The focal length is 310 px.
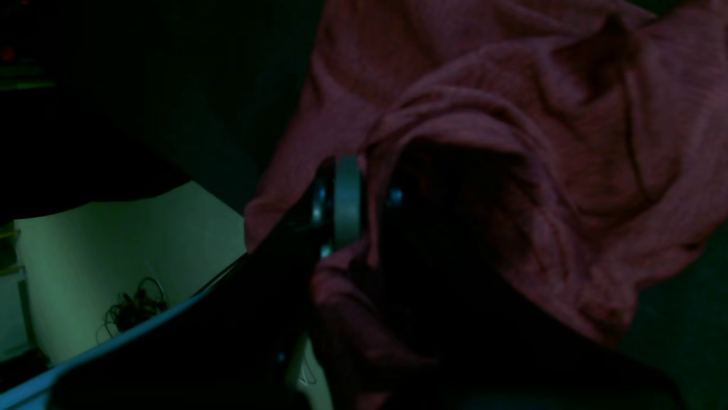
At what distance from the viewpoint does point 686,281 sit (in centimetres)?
14.5

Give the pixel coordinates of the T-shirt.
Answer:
(569, 142)

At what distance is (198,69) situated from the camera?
0.245 m

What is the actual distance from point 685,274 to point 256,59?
0.905 ft

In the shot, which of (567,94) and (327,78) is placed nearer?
(567,94)

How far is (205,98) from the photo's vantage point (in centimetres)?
24.9

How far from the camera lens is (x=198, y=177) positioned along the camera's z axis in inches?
10.84

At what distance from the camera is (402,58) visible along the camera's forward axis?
0.533 feet

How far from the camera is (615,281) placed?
126 millimetres

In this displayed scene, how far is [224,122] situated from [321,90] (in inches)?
4.20

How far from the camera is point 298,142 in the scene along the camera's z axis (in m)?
0.191

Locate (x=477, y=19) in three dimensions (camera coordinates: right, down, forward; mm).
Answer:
(52, -87, 145)

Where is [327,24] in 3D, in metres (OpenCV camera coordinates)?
(-0.021, -0.101, 0.173)

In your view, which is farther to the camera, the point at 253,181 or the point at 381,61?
the point at 253,181

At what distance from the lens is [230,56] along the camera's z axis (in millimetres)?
229

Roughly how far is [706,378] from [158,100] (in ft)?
1.356

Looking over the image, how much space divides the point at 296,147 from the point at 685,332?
0.744 feet

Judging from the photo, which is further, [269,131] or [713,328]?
[269,131]
